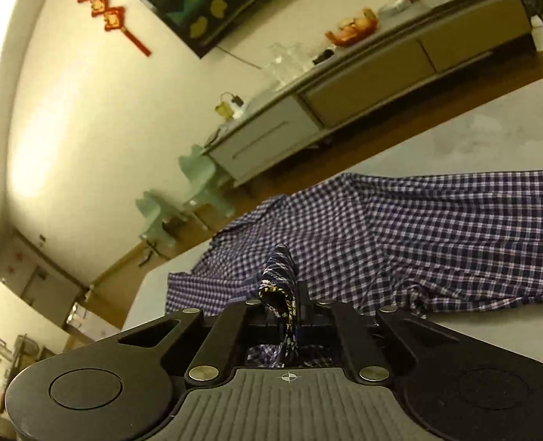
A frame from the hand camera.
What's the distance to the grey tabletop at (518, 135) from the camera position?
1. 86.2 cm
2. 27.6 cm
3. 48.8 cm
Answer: 2
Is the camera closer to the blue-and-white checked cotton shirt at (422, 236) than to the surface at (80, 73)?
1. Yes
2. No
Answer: 1
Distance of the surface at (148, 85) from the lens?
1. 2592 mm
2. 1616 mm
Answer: 2
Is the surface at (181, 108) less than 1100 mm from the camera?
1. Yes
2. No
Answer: 2
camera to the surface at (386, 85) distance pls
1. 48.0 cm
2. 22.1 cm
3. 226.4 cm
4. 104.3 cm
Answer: 4
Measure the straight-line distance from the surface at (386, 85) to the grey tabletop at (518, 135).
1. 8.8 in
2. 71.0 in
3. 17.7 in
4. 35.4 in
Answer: 4
